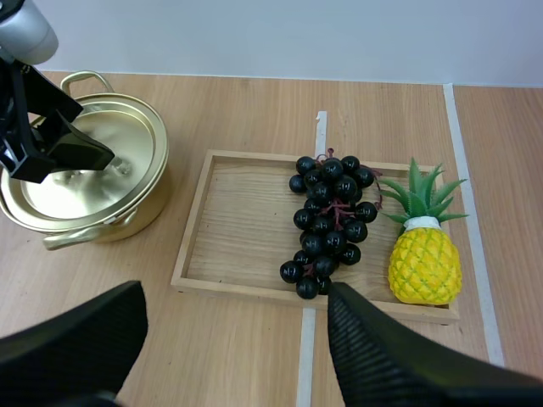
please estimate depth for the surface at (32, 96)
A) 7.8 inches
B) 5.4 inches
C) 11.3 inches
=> C
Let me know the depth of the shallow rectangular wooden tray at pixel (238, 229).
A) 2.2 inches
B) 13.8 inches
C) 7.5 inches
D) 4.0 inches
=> B
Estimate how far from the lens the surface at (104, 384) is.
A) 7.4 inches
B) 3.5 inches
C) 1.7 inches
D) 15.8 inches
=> B
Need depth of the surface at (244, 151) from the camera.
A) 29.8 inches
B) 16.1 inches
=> B
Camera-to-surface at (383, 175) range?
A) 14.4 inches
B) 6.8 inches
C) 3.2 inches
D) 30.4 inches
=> A
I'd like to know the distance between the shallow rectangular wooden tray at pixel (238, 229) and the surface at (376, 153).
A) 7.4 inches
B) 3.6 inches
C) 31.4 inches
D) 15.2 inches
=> A
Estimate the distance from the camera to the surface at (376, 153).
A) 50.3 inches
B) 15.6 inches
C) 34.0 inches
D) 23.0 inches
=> B
